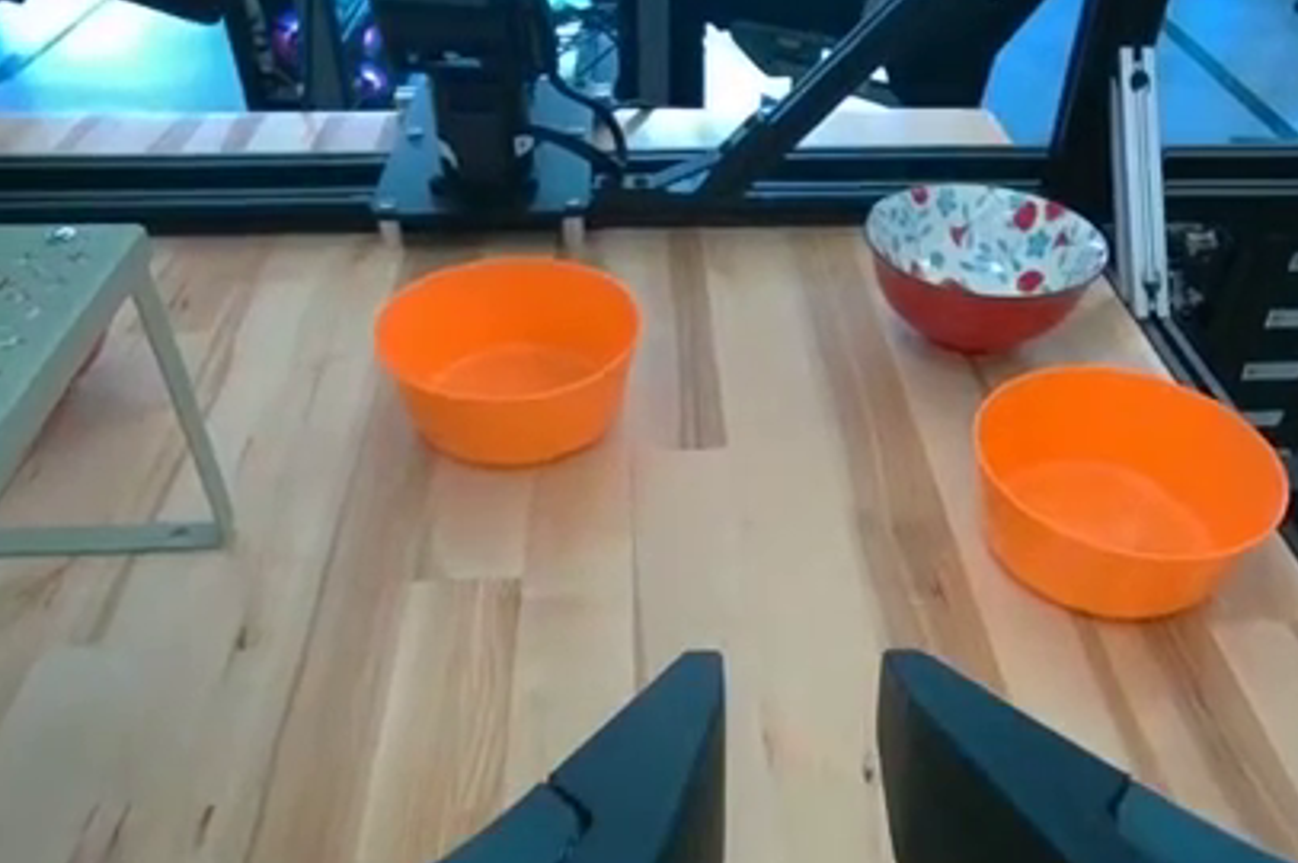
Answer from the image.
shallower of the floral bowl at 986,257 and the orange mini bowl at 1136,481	The orange mini bowl
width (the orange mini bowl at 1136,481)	11.4 cm
